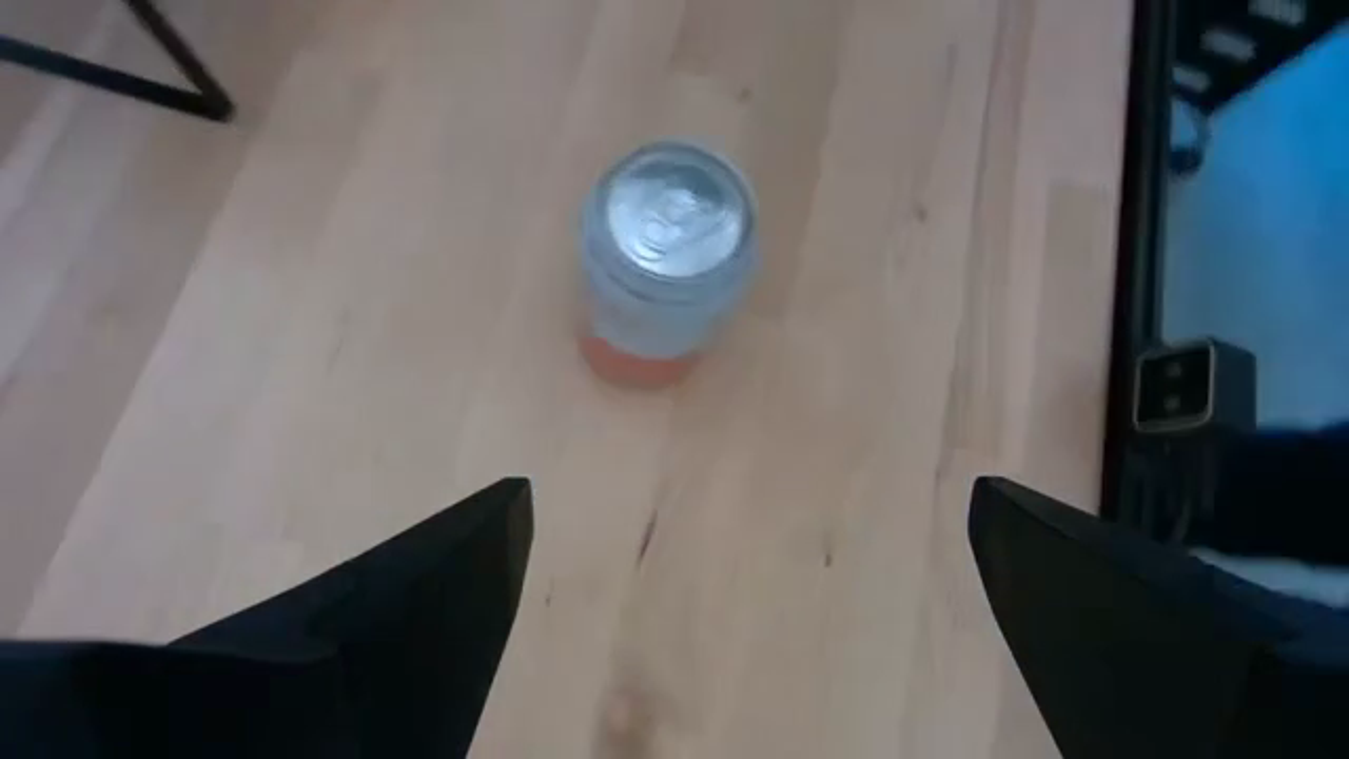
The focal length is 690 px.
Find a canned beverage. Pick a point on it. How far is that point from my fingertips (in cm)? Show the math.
Where the fingertips would meet: at (743, 506), depth ≈ 11.0 cm
Canned beverage: at (667, 218), depth ≈ 22.9 cm
Ahead = object depth − fingertip depth = 22.9 − 11.0 = 11.9 cm
Right of the fingertips ≈ -1.5 cm
Down from the fingertips ≈ -7.6 cm
Straight-line distance = √(ahead² + right² + down²) = √(11.9² + (-1.5)² + (-7.6)²) = 14.2 cm
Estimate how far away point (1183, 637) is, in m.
0.065
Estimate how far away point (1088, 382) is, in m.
0.378
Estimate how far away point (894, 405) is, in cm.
35.5
